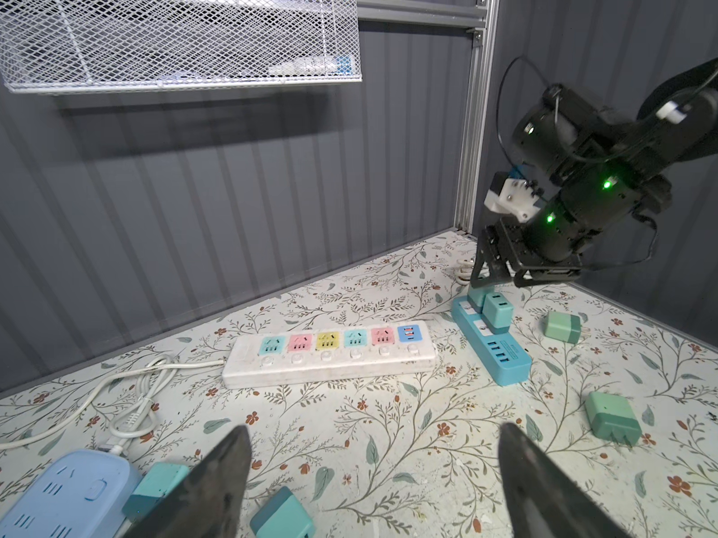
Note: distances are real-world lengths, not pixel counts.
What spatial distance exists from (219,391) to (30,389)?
0.286m

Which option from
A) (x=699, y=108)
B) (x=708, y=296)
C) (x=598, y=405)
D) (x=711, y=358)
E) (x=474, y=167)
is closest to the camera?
(x=699, y=108)

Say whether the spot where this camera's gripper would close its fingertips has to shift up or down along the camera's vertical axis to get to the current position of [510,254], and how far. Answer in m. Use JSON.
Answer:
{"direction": "up", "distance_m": 0.066}

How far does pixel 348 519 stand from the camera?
29.8 cm

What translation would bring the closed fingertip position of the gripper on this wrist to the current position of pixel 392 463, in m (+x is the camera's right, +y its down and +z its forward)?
(0.035, 0.153, 0.243)

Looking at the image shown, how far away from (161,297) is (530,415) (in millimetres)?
613

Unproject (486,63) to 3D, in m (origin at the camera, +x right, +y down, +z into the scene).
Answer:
(0.294, -0.443, 0.681)

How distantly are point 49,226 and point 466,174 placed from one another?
83.6cm

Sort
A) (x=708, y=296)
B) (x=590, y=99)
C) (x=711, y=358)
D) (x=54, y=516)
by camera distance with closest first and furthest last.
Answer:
(x=590, y=99) < (x=54, y=516) < (x=711, y=358) < (x=708, y=296)

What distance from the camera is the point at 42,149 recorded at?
0.416m

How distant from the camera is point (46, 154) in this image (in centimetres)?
41.9

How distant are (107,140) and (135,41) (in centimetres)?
17.7

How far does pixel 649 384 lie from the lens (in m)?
0.387

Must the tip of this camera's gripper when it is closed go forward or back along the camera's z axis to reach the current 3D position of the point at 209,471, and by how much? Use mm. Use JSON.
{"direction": "back", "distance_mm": 19}

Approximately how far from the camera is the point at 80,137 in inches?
16.88

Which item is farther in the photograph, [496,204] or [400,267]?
[400,267]

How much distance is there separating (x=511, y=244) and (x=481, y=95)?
0.540m

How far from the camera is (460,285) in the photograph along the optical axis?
0.607 meters

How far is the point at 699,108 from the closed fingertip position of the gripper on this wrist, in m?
0.289

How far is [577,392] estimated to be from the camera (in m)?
0.387

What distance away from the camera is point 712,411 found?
34.9 cm

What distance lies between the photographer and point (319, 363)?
427 millimetres

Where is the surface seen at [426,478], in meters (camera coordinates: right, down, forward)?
(0.073, 0.210, 0.321)

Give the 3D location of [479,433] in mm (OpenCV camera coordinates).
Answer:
(145, 185, 356)

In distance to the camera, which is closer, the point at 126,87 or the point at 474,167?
the point at 126,87

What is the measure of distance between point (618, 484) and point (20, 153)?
786mm

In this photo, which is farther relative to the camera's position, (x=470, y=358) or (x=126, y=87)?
(x=470, y=358)
